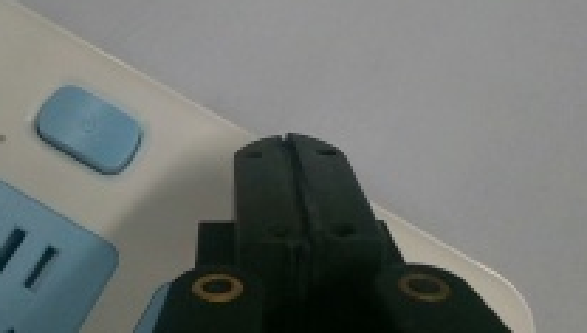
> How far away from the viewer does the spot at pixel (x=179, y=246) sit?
roughly 0.108 metres
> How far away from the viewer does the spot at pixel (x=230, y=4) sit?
roughly 0.157 metres
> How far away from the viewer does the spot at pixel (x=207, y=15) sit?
roughly 0.155 metres
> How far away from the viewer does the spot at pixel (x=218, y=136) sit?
roughly 0.116 metres
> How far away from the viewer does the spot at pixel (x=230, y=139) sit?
roughly 0.116 metres
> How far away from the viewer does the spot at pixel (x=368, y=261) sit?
roughly 0.080 metres
